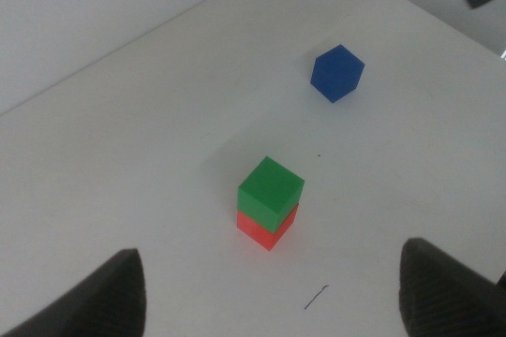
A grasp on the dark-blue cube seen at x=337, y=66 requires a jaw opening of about 7.2cm.
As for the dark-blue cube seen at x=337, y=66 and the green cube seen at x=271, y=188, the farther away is the dark-blue cube.
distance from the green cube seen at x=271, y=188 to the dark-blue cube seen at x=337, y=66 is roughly 26.4cm
